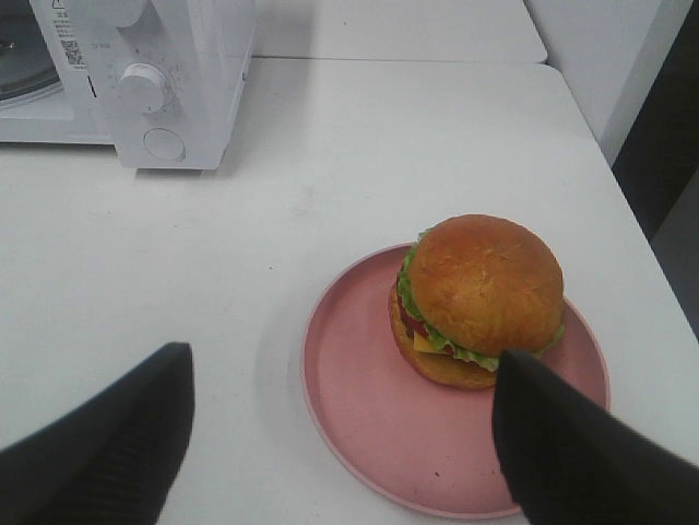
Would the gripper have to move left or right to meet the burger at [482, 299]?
Right.

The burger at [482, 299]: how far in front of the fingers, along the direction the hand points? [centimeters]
17.7 cm.

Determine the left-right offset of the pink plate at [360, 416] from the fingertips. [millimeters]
11 mm right.

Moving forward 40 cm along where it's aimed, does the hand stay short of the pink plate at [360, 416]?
No.

